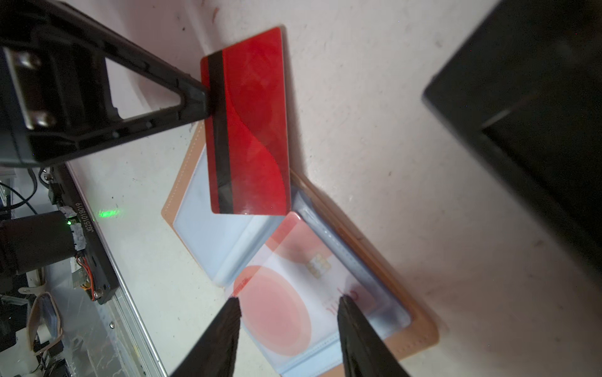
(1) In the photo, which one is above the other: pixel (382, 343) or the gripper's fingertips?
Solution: the gripper's fingertips
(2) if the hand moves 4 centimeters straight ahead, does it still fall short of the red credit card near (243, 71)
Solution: yes
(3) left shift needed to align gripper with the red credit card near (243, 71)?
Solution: yes
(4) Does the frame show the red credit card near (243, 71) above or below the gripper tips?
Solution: above
